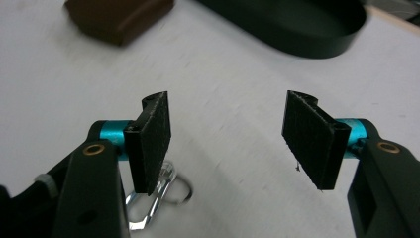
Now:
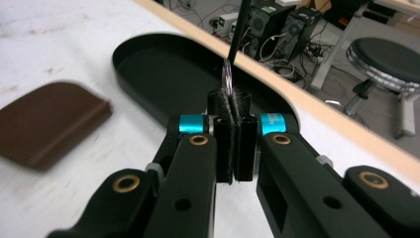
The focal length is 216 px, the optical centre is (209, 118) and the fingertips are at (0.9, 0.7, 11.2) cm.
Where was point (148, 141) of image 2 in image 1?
[212, 29]
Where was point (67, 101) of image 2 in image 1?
out of view
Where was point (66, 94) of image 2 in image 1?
out of view
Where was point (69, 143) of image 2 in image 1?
[142, 22]
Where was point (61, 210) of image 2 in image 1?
[146, 74]
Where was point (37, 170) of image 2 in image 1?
[117, 45]
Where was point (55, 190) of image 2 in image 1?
[136, 61]
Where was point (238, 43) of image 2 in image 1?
out of view
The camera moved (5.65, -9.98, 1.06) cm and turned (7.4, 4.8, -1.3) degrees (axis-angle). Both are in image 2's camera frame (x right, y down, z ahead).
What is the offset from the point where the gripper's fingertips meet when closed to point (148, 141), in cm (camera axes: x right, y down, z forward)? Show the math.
Match in image 1: (212, 29)
Lens distortion: small
Without the rotation = (212, 29) rotated by (-7.4, -4.8, 1.3) degrees = (196, 60)
Shift in y = 60 - 141 = -81 px
Pixels from centre = 60 - 118 = -58 px
Depth = (focal length * move down - pixels from centre * move ahead) / shift = (216 * (-9.98) - (-58) * 1.06) / (-81) = (-2155.68 - (-61.48)) / (-81) = -2094.2 / (-81) = 25.9 cm
Right of the camera = (x - centre x) * depth / focal length = (148 - 209) * 25.9 / 216 = -7.3 cm
Down from the camera = (y - centre y) * depth / focal length = (141 - 118) * 25.9 / 216 = 2.8 cm
Offset = (right, down, depth) - fingertips = (-7.3, 2.8, 25.9) - (0.9, 0.7, 11.2) = (-8.2, 2.1, 14.7) cm
Between the fingers? no
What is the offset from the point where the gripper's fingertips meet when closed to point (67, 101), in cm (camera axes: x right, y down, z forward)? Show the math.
Match in image 1: out of view, so can't triangulate
Depth ≈ 24.0 cm
Right of the camera = (x - centre x) * depth / focal length = (67 - 209) * 24.0 / 216 = -15.8 cm
Down from the camera = (y - centre y) * depth / focal length = (101 - 118) * 24.0 / 216 = -1.9 cm
Offset = (right, down, depth) - fingertips = (-15.8, -1.9, 24.0) - (0.9, 0.7, 11.2) = (-16.7, -2.6, 12.8) cm
Between the fingers? no
